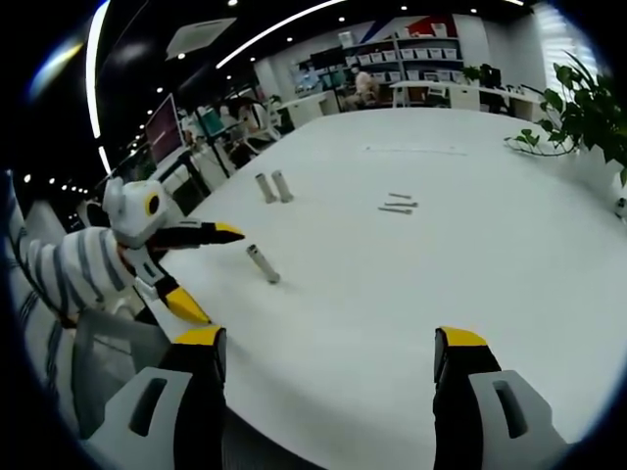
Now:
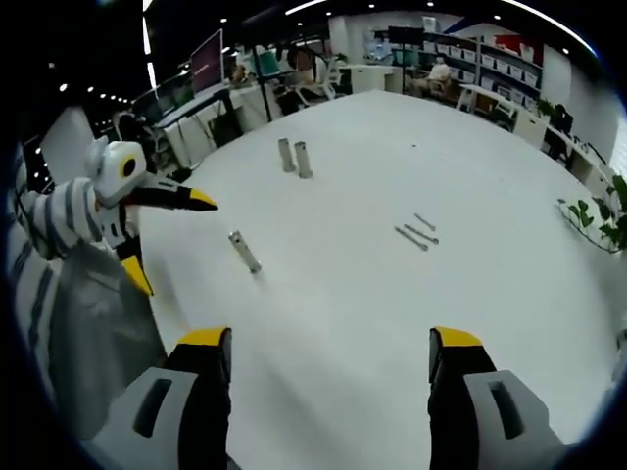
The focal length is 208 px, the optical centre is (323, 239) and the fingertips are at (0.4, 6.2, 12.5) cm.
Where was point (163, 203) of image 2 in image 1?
[187, 242]
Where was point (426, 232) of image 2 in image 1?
[405, 202]
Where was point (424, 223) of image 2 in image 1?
[400, 197]
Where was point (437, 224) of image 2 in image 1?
[411, 193]
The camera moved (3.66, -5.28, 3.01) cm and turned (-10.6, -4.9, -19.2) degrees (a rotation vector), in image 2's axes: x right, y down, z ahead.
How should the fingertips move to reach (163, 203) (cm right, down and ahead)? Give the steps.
Match in image 1: (187, 242)
Lens distortion: too large to triangulate
Estimated depth ≈ 22.1 cm
Right of the camera ≈ -22.1 cm
Down from the camera ≈ -5.0 cm
Offset = (right, down, depth) - fingertips = (-22.1, -5.0, 22.1) - (0.4, 6.2, 12.5) = (-22.5, -11.2, 9.6) cm
If I closed now, would that point be between the fingertips? no
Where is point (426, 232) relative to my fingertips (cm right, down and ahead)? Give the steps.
Match in image 1: (405, 202)
Lens distortion: small
With the camera's turn undone = (405, 202) rotated by (10.6, 4.9, 19.2) degrees = (445, 194)
Shift in y = 194 - 232 = -38 px
Pixels from centre = 194 - 239 = -45 px
Depth = (focal length * move down - pixels from centre * move ahead) / shift = (208 * (-5.28) - (-45) * 3.01) / (-38) = (-1098.24 - (-135.45)) / (-38) = -962.79 / (-38) = 25.3 cm
Right of the camera ≈ 13.6 cm
Down from the camera ≈ -0.9 cm
Offset = (right, down, depth) - fingertips = (13.6, -0.9, 25.3) - (0.4, 6.2, 12.5) = (13.2, -7.1, 12.8) cm
If I closed now, would that point be between the fingertips? no
